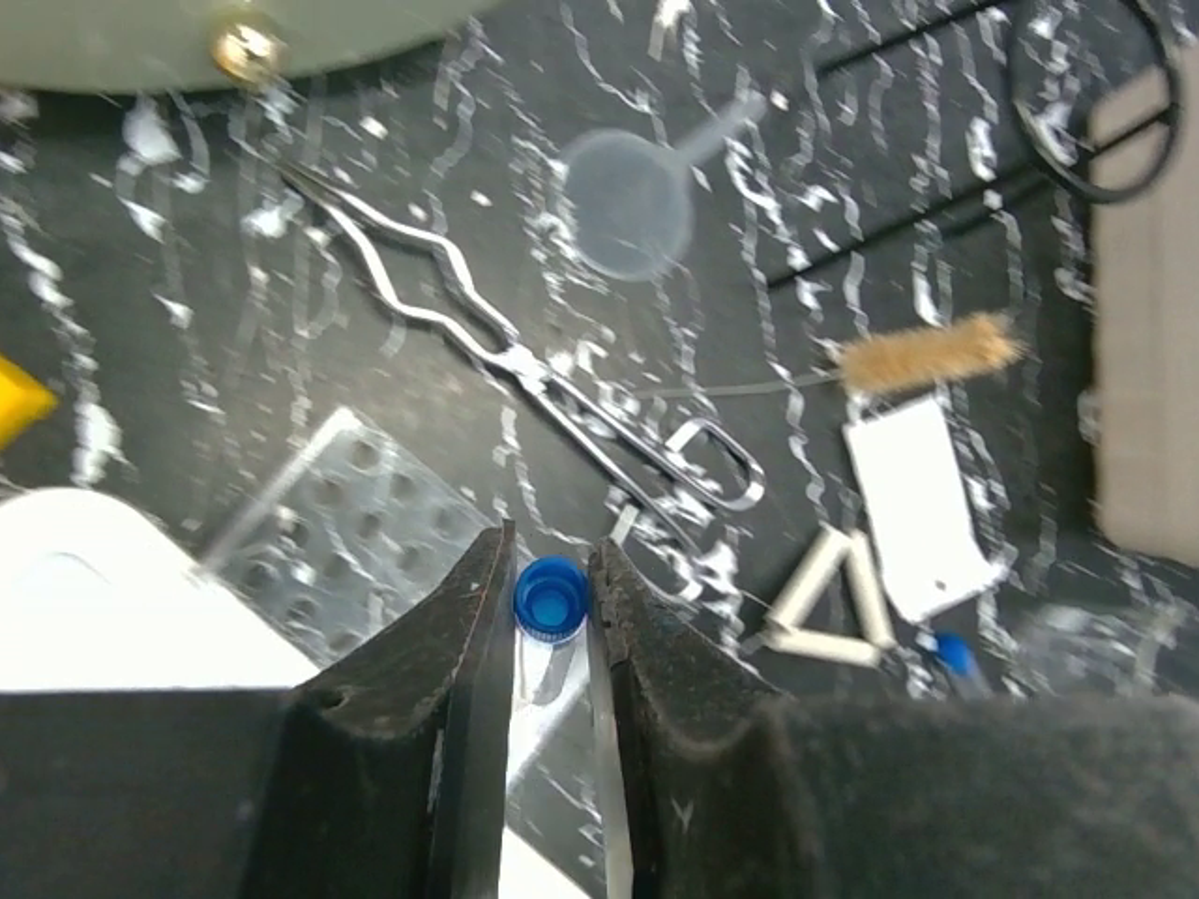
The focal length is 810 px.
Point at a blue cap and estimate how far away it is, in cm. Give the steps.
Location: (551, 585)
Endpoints: (550, 557), (550, 643)
Size in pixels = 643 - 557 = 86 px
True size: about 1.4 cm
Depth = focal length * true size / size in pixels = 810 * 1.4 / 86 = 13.2 cm
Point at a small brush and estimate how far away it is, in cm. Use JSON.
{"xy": [905, 360], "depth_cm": 37.0}
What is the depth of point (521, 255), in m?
0.331
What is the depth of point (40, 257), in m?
0.275
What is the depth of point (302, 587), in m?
0.299
